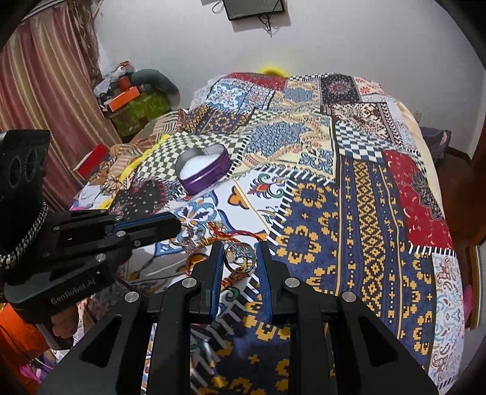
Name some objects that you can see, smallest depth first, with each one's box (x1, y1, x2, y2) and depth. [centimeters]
1. red string bracelet: [208, 222, 263, 242]; 19.3 cm
2. patchwork bedspread: [112, 73, 464, 395]; 24.0 cm
3. purple heart-shaped tin: [175, 144, 232, 196]; 29.5 cm
4. yellow cloth: [97, 134, 171, 209]; 52.3 cm
5. orange box: [108, 87, 140, 112]; 116.0 cm
6. green storage box: [109, 91, 171, 141]; 134.8 cm

